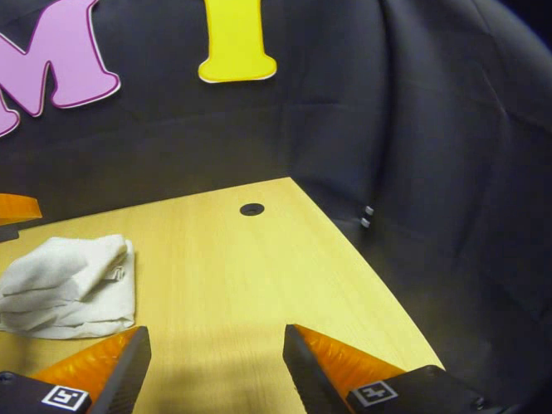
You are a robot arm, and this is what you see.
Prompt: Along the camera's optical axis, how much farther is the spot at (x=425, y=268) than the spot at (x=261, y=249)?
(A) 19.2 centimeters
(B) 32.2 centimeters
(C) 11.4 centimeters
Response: (C) 11.4 centimeters

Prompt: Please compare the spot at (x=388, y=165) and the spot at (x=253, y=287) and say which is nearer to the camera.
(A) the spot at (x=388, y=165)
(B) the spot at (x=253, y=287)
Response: (B) the spot at (x=253, y=287)

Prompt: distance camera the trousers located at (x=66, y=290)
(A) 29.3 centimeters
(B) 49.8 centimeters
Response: (A) 29.3 centimeters

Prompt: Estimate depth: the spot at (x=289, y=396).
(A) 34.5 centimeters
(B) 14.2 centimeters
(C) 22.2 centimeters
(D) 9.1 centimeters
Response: (C) 22.2 centimeters

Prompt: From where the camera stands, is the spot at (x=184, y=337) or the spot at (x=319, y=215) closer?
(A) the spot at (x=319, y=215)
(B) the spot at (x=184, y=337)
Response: (B) the spot at (x=184, y=337)

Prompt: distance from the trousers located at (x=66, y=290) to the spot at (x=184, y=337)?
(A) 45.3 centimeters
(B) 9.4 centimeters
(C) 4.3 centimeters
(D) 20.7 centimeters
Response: (D) 20.7 centimeters

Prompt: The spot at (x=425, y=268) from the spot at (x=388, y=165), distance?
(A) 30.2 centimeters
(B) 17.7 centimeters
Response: (A) 30.2 centimeters

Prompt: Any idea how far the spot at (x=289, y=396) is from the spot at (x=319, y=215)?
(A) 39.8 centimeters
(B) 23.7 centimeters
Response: (A) 39.8 centimeters

